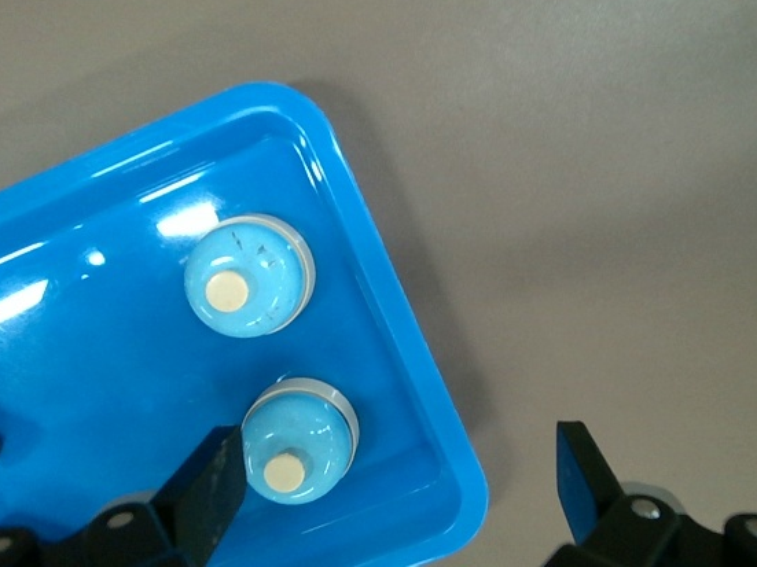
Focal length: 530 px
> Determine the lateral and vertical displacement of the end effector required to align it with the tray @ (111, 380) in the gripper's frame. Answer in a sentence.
It's 0.17 meters to the left and 0.04 meters down in the gripper's frame.
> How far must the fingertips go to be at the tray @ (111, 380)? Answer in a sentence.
It measures 0.22 meters.
